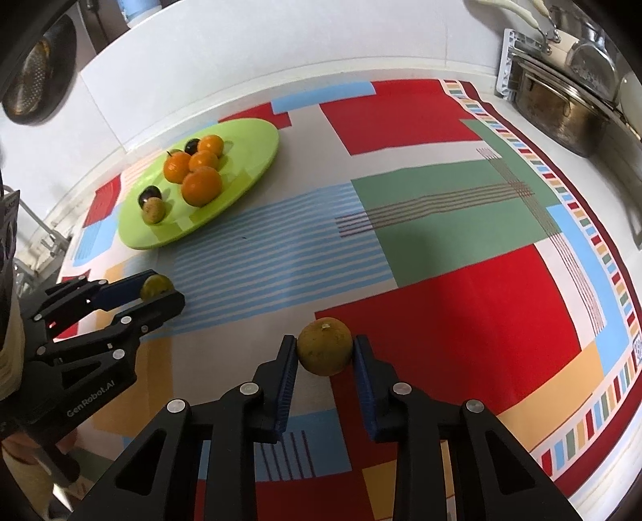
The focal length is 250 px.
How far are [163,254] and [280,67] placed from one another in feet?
1.01

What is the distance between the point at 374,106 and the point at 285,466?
38.7 cm

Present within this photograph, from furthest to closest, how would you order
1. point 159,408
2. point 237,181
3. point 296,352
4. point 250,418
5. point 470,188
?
point 237,181
point 470,188
point 159,408
point 296,352
point 250,418

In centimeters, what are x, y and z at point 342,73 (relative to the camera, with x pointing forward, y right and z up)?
(27.9, 2.6, 30.6)

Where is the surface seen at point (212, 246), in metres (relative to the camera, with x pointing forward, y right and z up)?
(0.191, -0.094, 0.024)

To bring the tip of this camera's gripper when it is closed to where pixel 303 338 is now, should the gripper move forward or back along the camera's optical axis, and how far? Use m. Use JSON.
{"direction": "back", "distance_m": 0.021}

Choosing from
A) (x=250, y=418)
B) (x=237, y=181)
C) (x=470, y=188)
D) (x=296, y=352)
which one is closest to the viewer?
(x=250, y=418)

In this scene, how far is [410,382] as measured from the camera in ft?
0.41

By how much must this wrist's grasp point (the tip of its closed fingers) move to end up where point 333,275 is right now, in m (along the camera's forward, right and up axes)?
(0.034, 0.005, 0.037)

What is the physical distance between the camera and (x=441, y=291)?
14.6 cm

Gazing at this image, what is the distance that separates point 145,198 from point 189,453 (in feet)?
0.88

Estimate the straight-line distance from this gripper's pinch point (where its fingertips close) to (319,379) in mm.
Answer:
23

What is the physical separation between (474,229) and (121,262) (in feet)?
1.14

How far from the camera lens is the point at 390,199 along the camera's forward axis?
0.19m

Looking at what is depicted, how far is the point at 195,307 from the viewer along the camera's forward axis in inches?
6.53

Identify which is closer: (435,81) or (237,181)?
(237,181)

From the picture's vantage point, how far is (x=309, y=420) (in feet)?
0.40

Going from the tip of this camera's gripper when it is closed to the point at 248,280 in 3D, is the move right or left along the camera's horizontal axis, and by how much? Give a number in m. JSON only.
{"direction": "left", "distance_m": 0.055}

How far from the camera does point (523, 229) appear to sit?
0.16 m

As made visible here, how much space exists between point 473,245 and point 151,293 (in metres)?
0.23

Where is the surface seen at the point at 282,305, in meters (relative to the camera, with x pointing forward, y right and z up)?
(0.158, -0.028, -0.019)

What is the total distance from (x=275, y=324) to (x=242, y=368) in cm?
3.6

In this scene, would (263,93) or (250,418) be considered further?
(263,93)

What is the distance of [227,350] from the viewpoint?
147 millimetres

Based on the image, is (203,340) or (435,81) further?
(435,81)

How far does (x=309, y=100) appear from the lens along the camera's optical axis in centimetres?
29.5

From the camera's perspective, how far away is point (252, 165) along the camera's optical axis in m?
0.22
